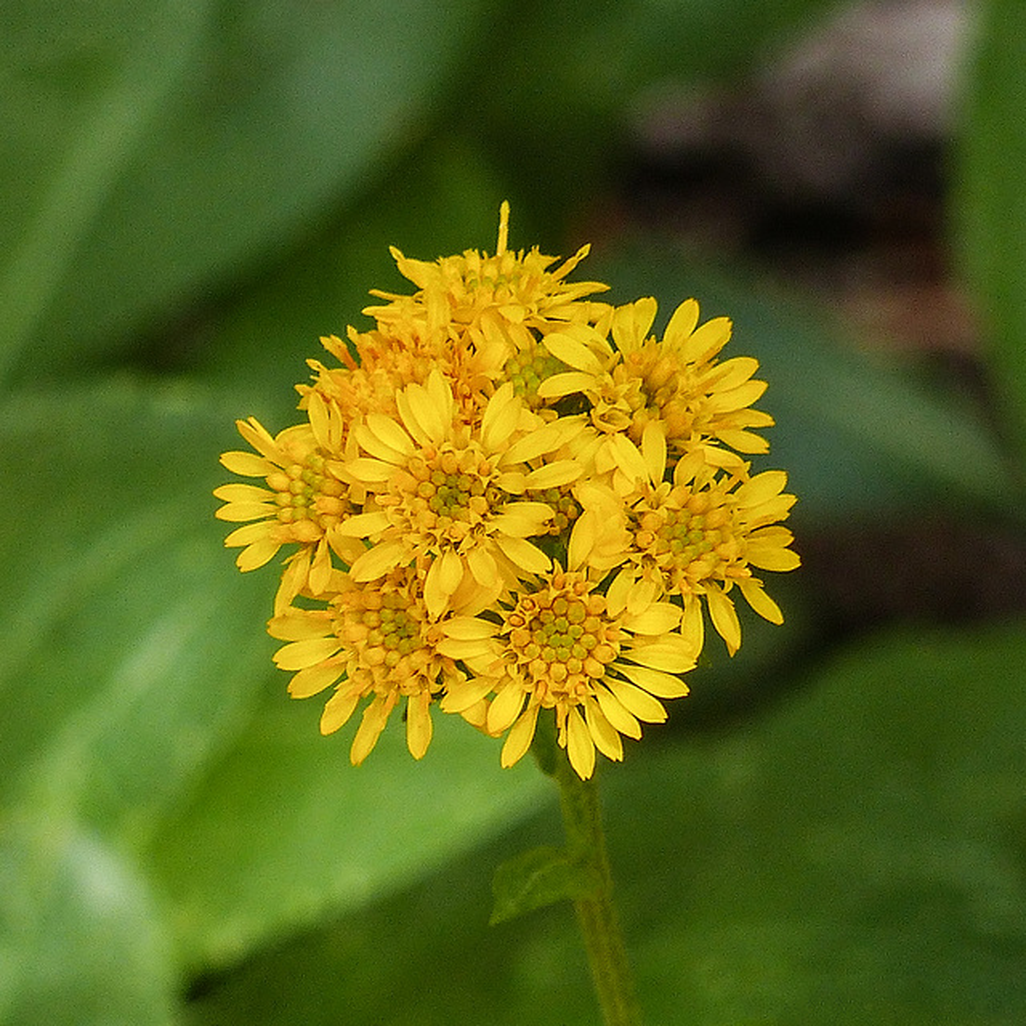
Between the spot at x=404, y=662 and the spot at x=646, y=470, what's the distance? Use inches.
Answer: 0.8 inches.
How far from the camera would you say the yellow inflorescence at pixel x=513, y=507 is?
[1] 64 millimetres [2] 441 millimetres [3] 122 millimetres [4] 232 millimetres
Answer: 3
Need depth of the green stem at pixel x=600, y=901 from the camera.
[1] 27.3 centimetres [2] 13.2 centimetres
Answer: 2
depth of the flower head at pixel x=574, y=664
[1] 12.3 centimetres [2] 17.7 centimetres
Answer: 1
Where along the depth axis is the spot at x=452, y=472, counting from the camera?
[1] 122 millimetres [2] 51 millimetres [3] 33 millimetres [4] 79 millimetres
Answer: 1
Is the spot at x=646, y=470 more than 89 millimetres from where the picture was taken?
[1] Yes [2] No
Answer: 1
